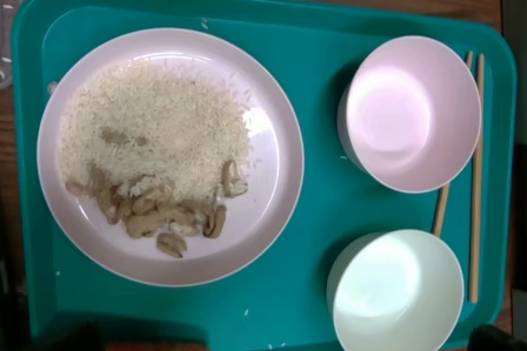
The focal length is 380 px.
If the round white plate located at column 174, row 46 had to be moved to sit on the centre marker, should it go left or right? right
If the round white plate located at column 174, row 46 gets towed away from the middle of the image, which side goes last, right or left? right
